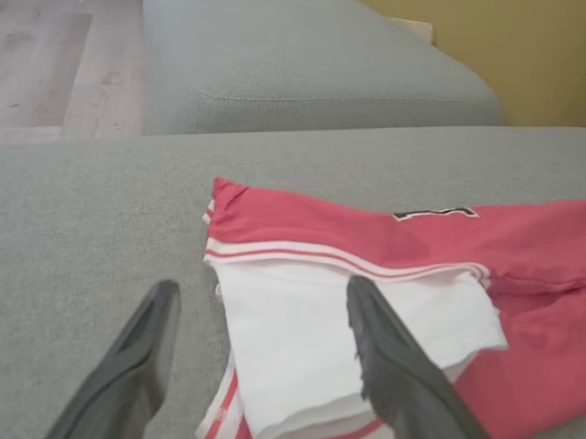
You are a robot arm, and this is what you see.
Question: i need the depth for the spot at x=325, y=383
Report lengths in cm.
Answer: about 18 cm

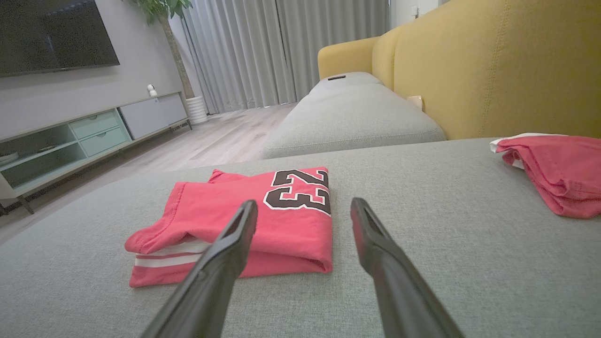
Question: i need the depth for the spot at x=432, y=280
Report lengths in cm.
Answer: about 19 cm

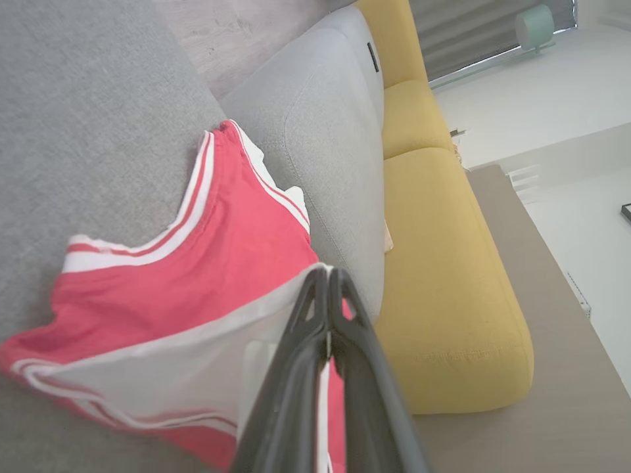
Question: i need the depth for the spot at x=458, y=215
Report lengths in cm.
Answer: about 108 cm

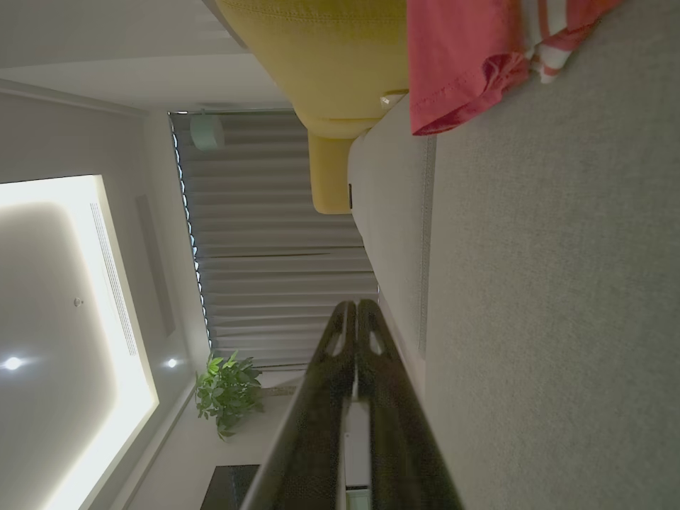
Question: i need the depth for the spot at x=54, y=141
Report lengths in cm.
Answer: about 249 cm

